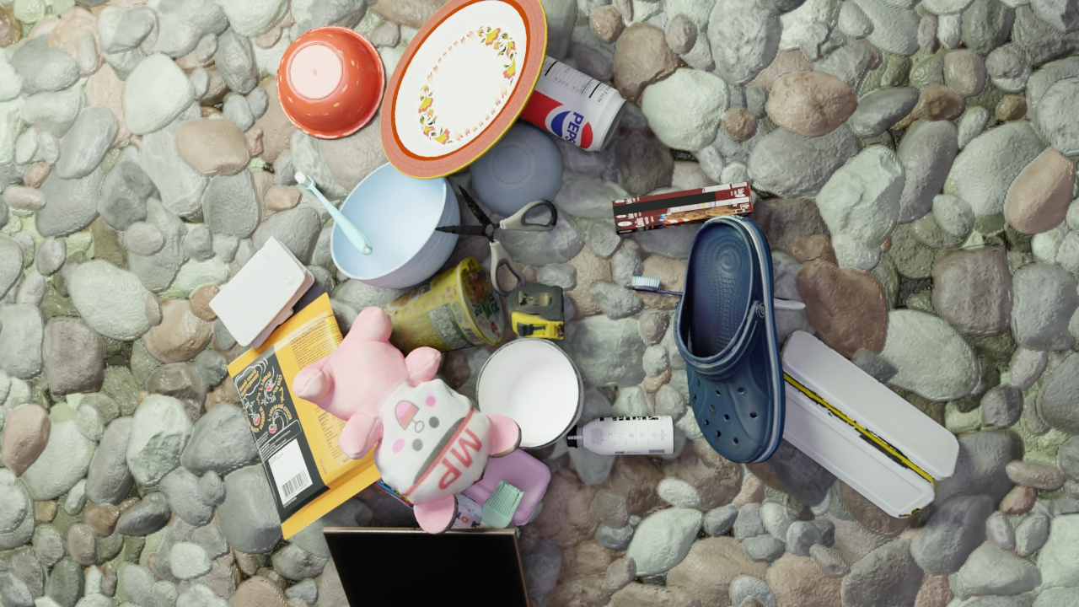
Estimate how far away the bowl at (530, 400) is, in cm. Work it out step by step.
Edge pixels: (530, 338), (530, 449)
Physical size ~ 11.9 cm
Apparent size = 449 - 338 = 111 px
Focal length ~ 770 px
Distance from the camera = focal length * physical size / apparent size = 770 * 11.9 / 111 = 82.5 cm
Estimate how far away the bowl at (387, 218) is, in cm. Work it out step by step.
Edge pixels: (334, 222), (460, 222)
Physical size ~ 13.6 cm
Apparent size = 460 - 334 = 126 px
Distance from the camera = focal length * physical size / apparent size = 770 * 13.6 / 126 = 83.1 cm
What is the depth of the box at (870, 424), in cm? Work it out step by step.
Edge pixels: (781, 352), (954, 473)
Physical size ~ 22.3 cm
Apparent size = sqrt((954 - 781)**2 + (473 - 352)**2) = 211 px
Distance from the camera = focal length * physical size / apparent size = 770 * 22.3 / 211 = 81.4 cm
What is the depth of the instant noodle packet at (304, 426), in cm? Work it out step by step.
Edge pixels: (278, 328), (338, 506)
Physical size ~ 20.7 cm
Apparent size = sqrt((338 - 278)**2 + (506 - 328)**2) = 188 px
Distance from the camera = focal length * physical size / apparent size = 770 * 20.7 / 188 = 84.8 cm
